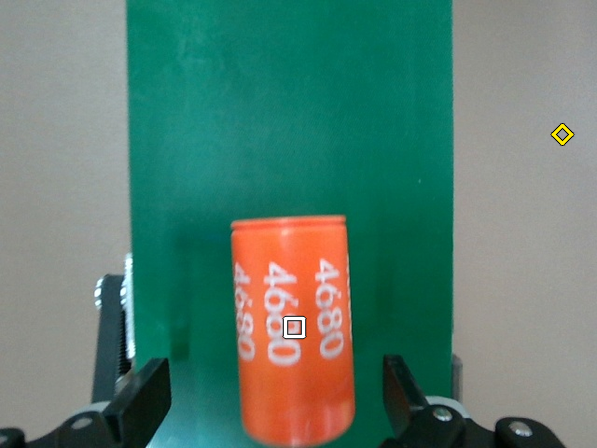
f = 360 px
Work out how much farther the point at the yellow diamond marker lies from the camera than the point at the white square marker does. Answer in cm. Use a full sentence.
Measured from the camera, the point at the yellow diamond marker sits behind the point at the white square marker by 13.2 centimeters.
